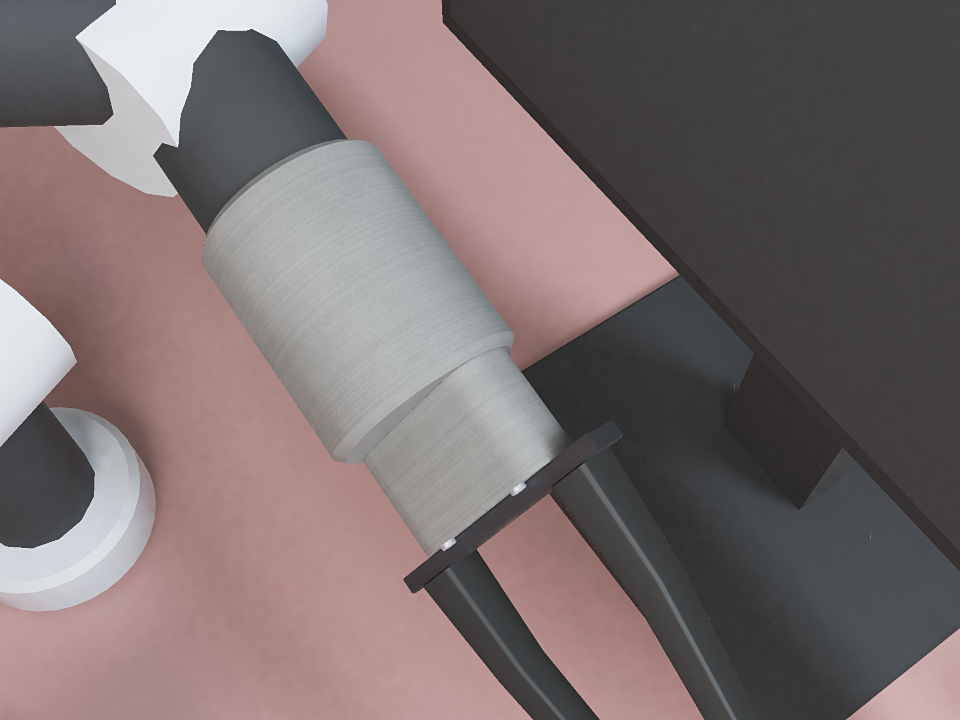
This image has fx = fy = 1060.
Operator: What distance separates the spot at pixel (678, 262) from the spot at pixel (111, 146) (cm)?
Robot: about 23.9 cm
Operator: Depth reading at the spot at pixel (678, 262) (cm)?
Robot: about 46.0 cm
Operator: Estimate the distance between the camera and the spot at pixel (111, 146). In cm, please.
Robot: about 34.1 cm
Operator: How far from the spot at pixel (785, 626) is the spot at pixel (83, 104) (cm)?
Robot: about 36.0 cm
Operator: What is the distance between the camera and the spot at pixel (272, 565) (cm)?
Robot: about 50.1 cm
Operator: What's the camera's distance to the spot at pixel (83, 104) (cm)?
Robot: about 31.1 cm
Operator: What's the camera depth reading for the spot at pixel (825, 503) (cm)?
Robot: about 50.4 cm
